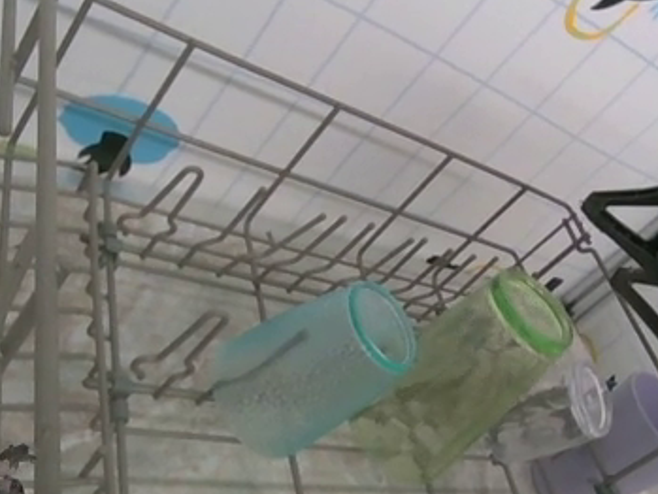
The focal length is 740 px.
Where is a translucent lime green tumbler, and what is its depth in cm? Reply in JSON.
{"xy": [500, 338], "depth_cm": 41.9}
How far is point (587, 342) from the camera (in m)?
0.970
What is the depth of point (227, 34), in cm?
52.8
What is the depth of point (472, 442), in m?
0.453
